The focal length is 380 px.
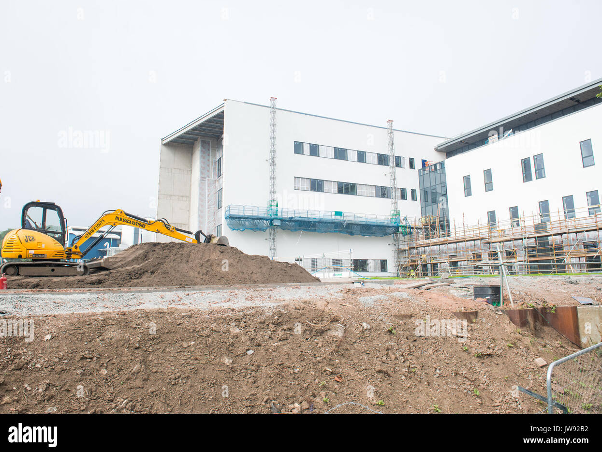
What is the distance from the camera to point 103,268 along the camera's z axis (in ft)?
48.3

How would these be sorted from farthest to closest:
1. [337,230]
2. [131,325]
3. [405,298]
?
1. [337,230]
2. [405,298]
3. [131,325]

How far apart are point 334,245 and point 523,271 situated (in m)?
15.3

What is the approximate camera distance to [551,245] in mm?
27379

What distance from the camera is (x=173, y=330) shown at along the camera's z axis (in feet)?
22.0

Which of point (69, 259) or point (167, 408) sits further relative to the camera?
point (69, 259)

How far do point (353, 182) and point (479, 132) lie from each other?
43.3 feet

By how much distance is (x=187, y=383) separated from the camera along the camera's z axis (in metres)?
5.75

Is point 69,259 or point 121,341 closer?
point 121,341

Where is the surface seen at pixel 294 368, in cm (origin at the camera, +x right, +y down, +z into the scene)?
(-12, 247, 656)

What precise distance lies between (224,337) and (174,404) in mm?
1604

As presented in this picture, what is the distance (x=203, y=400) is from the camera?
5.57 metres

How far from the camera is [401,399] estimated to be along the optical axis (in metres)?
6.64

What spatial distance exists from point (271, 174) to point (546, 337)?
84.8 feet

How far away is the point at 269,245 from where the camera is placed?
3280cm

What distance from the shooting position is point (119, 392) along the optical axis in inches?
210

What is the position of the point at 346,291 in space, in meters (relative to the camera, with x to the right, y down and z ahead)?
(1.45, 2.05, 11.94)

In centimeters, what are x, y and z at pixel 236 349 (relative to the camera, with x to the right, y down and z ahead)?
(-113, 218, 665)

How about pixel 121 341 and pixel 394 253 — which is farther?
pixel 394 253

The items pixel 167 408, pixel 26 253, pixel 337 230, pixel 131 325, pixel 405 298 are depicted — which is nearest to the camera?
pixel 167 408

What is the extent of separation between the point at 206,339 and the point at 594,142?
97.8ft

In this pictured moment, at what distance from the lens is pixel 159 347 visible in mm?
6273
